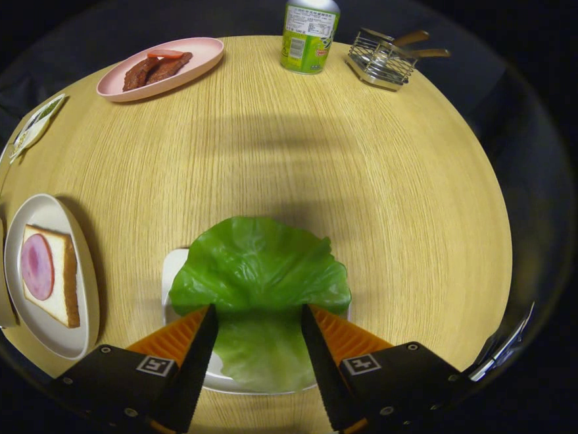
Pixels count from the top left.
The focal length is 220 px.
How far is the lettuce leaf near (260,274) from me, looking through this camera? Reply in plain English. It's 13.5 centimetres away.
Which is the more distant of pixel (225,114) and pixel (300,228)? Reply in plain English. Pixel (225,114) sits farther back.
Give me the range from the camera to pixel (385,198). Reply in plain English. 19.1 centimetres or so.
Judging by depth only, is pixel (106,170) nearer to the viewer than pixel (180,82)? Write 1 for yes and 0 for no. 1
